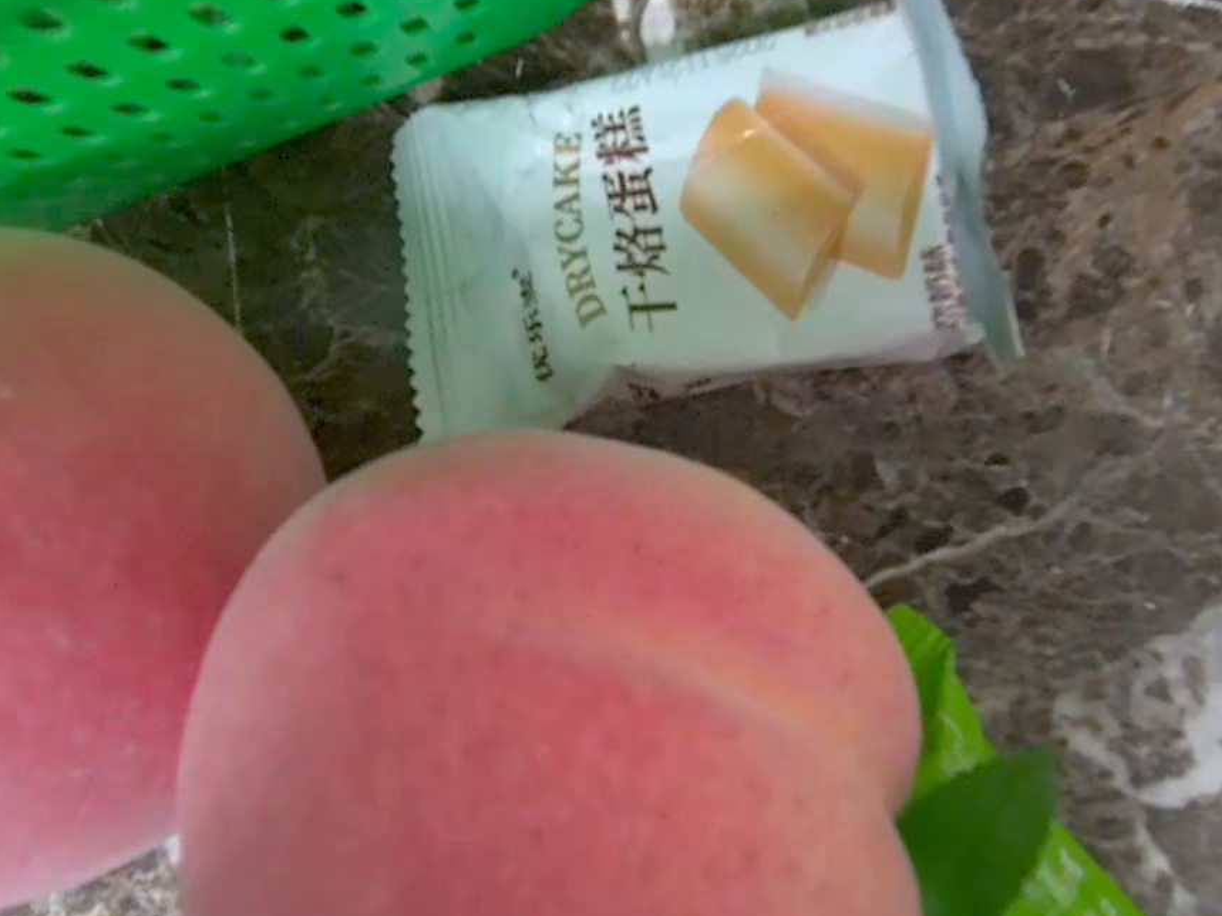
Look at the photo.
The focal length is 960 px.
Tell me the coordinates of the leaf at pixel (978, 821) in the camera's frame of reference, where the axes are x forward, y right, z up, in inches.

[4.0, 1.5, -1.4]

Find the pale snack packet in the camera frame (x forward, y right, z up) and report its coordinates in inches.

[5.2, 0.5, 1.2]

